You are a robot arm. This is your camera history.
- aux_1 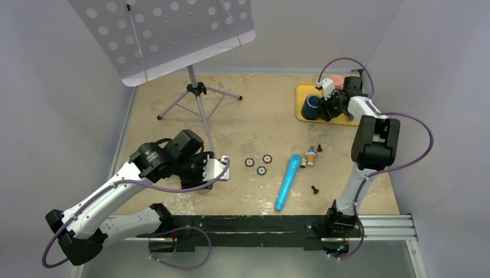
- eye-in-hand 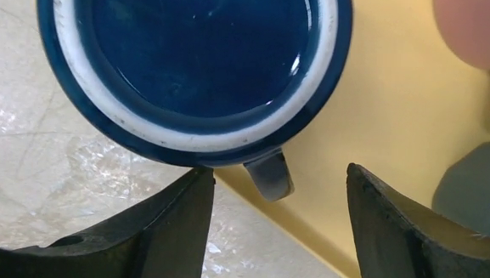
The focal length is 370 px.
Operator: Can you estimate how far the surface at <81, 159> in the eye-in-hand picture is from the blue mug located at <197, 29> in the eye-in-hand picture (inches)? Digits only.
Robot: 4.8
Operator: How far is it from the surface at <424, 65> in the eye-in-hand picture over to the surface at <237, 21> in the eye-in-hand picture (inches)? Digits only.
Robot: 5.1
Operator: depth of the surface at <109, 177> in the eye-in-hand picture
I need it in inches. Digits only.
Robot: 7.6
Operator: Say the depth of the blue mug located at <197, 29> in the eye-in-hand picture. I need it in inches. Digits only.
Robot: 3.9
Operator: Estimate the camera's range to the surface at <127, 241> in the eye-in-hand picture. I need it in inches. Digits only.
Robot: 3.0
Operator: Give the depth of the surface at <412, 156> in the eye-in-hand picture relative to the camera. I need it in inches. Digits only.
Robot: 7.8
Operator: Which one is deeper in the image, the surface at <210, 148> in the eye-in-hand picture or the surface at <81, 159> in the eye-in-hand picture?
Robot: surface at <81, 159> in the eye-in-hand picture
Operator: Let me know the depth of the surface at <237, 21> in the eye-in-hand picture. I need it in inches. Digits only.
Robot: 3.9
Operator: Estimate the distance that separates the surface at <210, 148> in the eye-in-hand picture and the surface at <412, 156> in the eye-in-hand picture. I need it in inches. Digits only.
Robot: 5.5
